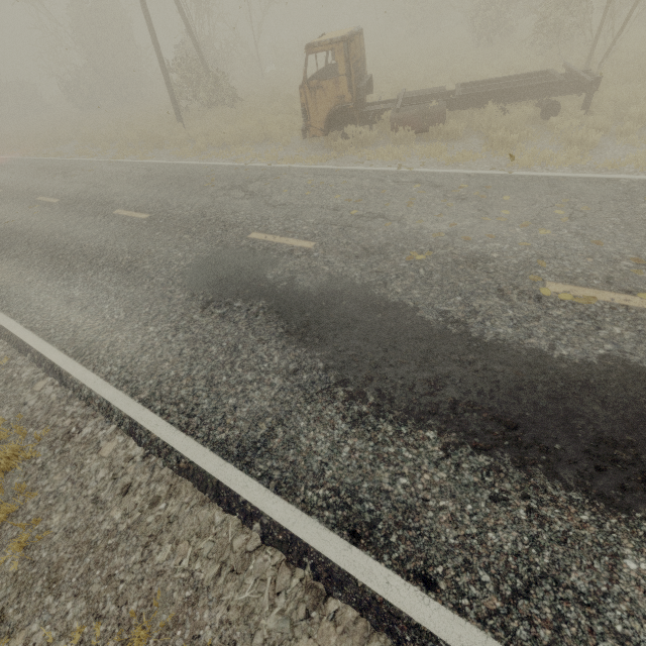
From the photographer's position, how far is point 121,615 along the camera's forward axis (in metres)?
2.65

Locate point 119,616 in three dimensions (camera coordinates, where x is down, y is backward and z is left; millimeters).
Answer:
(2404, -2648, 1668)

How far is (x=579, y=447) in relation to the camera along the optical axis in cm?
270

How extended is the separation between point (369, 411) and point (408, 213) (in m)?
4.04

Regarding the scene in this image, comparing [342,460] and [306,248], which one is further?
[306,248]

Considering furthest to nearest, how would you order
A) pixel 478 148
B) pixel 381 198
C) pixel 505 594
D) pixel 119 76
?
pixel 119 76 > pixel 478 148 > pixel 381 198 > pixel 505 594

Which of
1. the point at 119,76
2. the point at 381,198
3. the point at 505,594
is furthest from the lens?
the point at 119,76

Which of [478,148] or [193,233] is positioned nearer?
[193,233]

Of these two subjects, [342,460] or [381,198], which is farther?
[381,198]

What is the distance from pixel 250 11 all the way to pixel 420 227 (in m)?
24.5

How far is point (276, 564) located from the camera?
2.68 metres

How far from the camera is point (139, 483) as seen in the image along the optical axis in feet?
11.2

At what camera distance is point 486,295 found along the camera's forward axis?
4.07 metres

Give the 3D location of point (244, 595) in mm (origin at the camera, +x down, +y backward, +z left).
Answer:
(2184, -2594, 628)

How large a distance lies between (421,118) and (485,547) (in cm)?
1004

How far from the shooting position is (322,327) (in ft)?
13.8

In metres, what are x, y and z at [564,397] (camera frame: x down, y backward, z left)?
(0.69, -3.00, -2.24)

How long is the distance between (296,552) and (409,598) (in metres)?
0.91

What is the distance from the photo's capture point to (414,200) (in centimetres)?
625

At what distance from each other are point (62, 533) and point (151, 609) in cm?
134

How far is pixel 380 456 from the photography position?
2.97m

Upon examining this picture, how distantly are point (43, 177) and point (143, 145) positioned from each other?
4.24m

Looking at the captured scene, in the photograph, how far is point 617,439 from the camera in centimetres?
268
